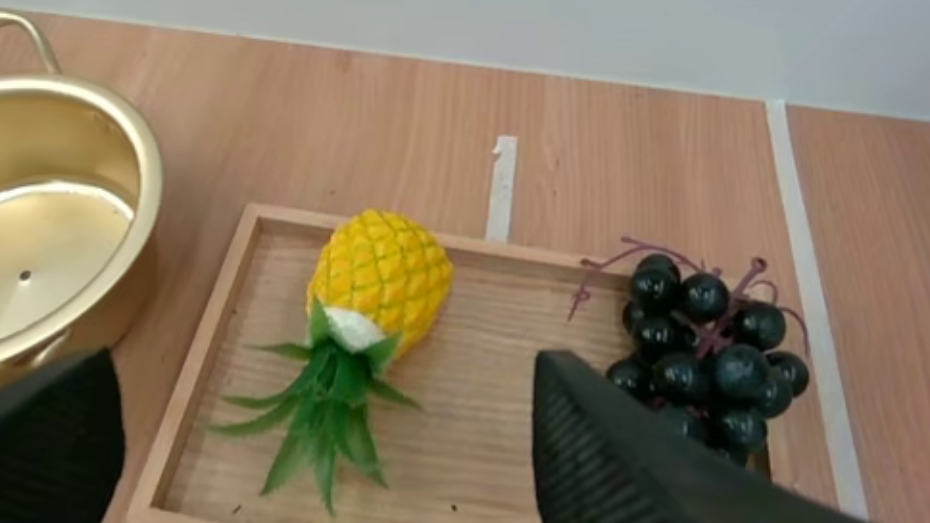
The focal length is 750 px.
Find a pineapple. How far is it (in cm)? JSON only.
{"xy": [377, 289], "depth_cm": 30.9}
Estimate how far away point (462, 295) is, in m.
0.371
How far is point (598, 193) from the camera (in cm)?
42.3
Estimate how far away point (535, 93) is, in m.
0.471
